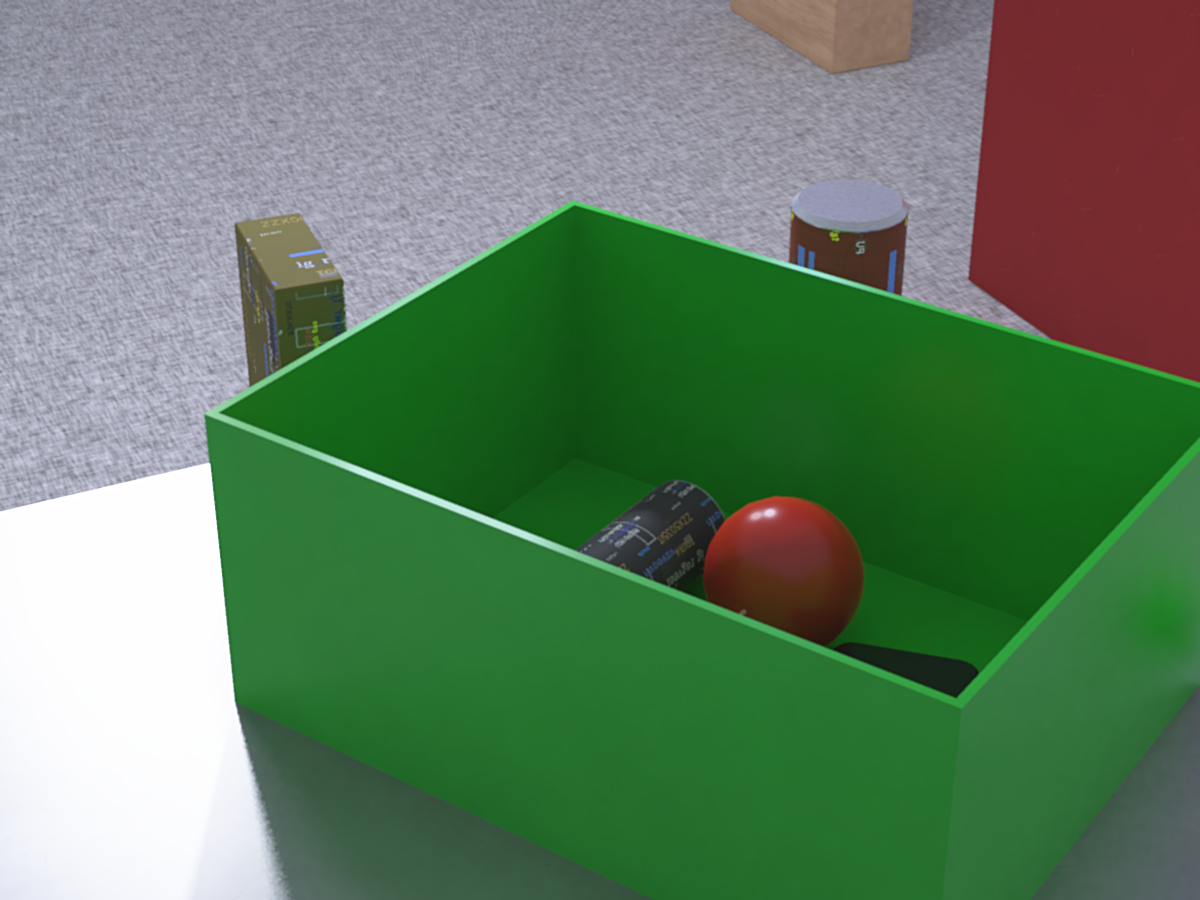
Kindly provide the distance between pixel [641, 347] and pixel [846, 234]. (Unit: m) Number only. 0.18
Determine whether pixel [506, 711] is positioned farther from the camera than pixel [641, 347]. No
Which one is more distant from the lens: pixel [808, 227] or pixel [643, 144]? pixel [643, 144]
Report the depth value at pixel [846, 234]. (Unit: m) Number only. 1.39
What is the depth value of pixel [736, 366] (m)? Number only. 1.24
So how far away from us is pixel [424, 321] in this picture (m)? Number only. 1.18
